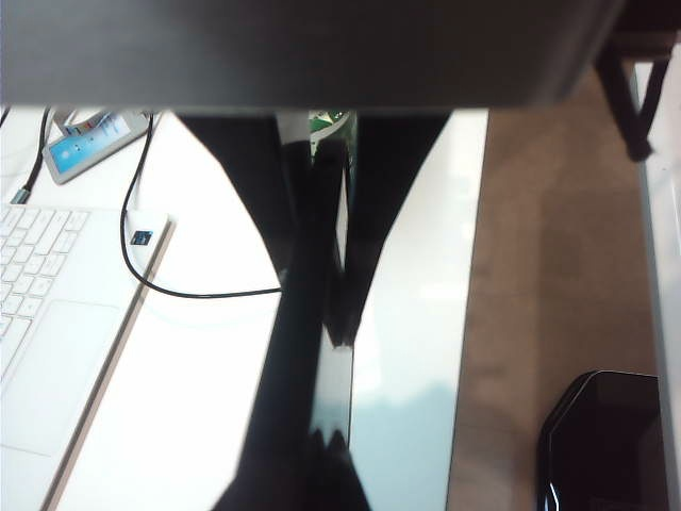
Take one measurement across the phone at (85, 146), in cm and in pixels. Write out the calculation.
Real size ≈ 10.8 cm
Edges: (49, 167), (141, 114)
Size in pixels = sqrt((141 - 49)^2 + (167 - 114)^2) = 106 px
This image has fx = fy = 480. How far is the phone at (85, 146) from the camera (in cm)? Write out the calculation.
Distance = focal length * real size / size in pixels = 480 * 10.8 / 106 = 48.9 cm
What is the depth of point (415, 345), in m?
0.330
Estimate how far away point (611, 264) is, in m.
1.100
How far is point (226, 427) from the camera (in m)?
0.328
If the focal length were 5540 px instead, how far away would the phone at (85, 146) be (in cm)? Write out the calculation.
Distance = focal length * real size / size in pixels = 5540 * 10.8 / 106 = 564.5 cm
